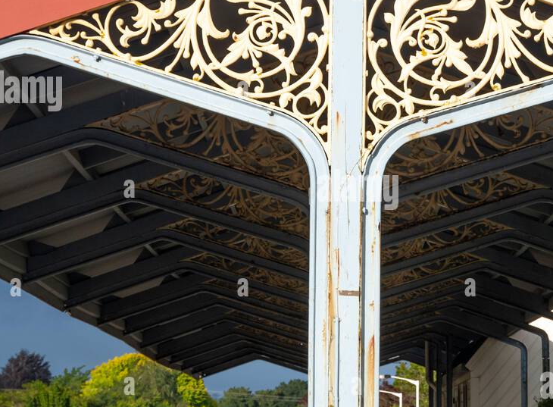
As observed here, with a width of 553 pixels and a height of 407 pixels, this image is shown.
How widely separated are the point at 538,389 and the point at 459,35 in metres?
12.8

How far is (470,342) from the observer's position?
73.6 ft

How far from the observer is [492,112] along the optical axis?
241 inches

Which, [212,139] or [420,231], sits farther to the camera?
[420,231]

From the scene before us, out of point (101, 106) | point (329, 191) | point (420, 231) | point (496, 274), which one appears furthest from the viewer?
point (496, 274)

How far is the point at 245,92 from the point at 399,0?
964 mm

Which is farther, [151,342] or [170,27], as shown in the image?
[151,342]

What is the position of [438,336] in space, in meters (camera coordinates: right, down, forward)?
(3.14, 2.56, 21.71)

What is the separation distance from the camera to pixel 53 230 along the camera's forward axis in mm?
11775

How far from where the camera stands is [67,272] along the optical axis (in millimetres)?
13088

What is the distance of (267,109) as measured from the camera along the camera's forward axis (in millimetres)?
6041

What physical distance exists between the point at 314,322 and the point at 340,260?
350mm

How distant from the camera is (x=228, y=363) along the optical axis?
80.3 ft

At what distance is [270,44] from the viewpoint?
6062mm

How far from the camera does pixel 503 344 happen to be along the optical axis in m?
20.6

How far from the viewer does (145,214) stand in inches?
466

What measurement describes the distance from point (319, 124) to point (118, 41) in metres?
1.59

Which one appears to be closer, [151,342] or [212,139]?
[212,139]

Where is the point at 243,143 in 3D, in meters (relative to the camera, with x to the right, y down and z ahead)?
(-0.26, -0.47, 8.91)

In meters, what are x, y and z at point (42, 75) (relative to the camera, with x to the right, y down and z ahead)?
(-1.55, -0.85, 7.69)

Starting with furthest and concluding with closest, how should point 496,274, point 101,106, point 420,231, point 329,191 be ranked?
point 496,274, point 420,231, point 101,106, point 329,191

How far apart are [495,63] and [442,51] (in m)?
0.31

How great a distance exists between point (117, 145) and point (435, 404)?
657 inches
